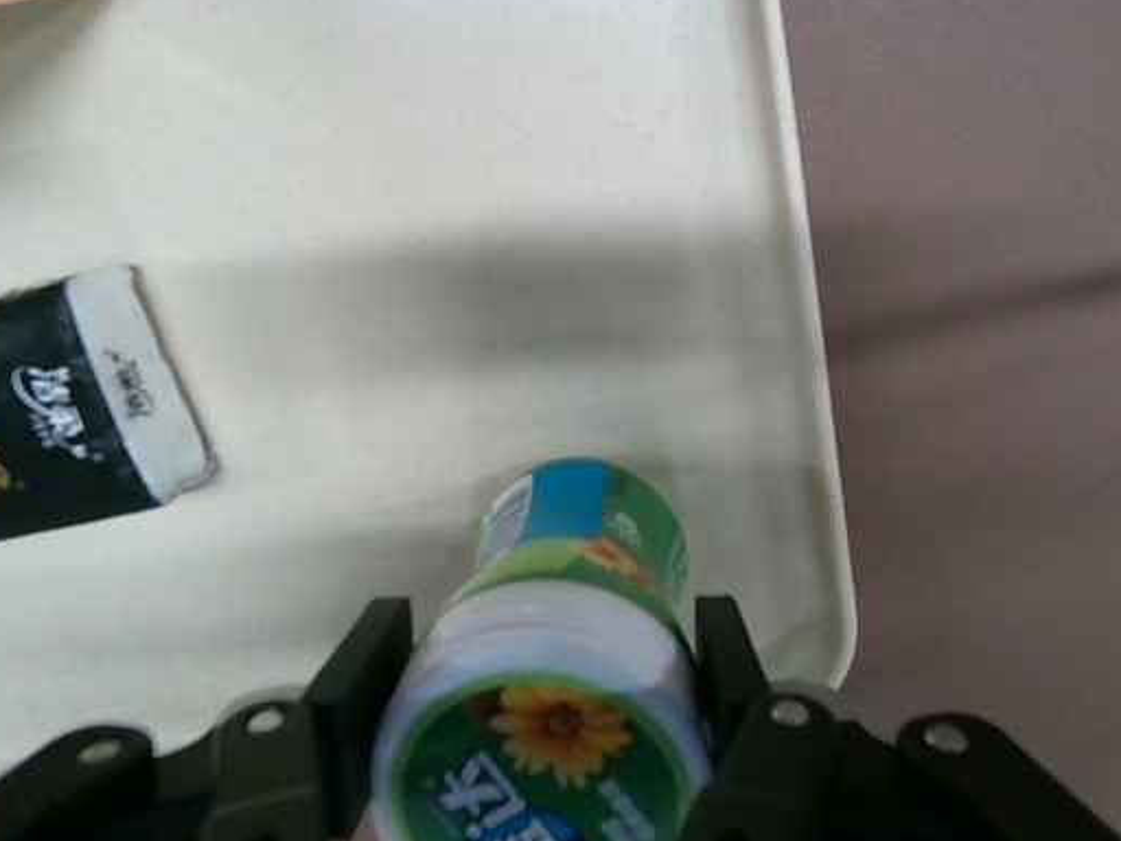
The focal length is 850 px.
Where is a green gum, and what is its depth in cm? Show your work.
Position in the image: (552, 653)
Edges: (410, 661), (692, 661)
Apparent size = 692 - 410 = 282 px
Actual size ≈ 4.4 cm
Depth = focal length * actual size / apparent size = 850 * 4.4 / 282 = 13.3 cm
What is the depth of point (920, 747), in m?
0.097
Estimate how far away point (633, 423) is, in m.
0.198
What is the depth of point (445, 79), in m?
0.180
